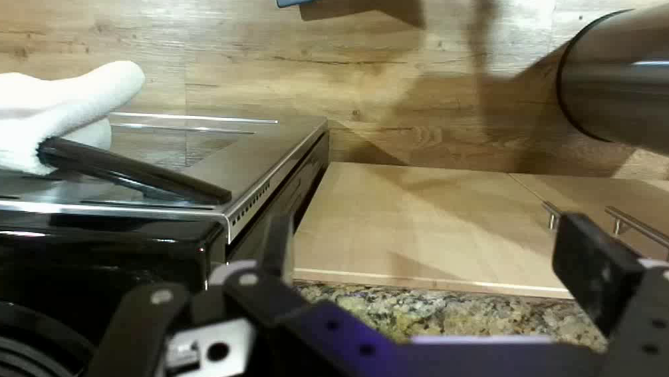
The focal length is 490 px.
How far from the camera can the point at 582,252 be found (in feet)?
0.467

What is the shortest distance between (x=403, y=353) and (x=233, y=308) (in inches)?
1.71

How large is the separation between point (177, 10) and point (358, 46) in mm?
420

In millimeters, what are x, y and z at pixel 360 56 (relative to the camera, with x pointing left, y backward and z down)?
(-59, -1095, -296)

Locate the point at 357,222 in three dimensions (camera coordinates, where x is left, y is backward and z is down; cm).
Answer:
(-3.2, -67.7, 4.7)

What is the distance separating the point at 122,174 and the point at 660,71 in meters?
0.695

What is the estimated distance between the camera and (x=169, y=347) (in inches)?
3.74

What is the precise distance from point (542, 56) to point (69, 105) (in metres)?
0.946

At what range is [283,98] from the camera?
1132 millimetres

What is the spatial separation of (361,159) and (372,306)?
2.528 ft

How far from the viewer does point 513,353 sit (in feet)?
0.306

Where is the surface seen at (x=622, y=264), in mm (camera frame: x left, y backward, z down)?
(-74, -126, 20)

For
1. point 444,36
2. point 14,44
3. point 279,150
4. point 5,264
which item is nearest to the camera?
point 5,264

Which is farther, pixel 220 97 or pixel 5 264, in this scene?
pixel 220 97

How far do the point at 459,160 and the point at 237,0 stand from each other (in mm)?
621

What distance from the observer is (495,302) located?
391mm

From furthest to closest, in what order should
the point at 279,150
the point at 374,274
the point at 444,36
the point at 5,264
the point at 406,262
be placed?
1. the point at 444,36
2. the point at 279,150
3. the point at 406,262
4. the point at 374,274
5. the point at 5,264

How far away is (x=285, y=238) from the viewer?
137 millimetres

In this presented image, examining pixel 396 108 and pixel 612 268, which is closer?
pixel 612 268

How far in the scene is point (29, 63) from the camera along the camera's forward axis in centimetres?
117.8

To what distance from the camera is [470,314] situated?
0.387 meters

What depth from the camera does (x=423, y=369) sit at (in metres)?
0.079

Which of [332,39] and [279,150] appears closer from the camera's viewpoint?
[279,150]
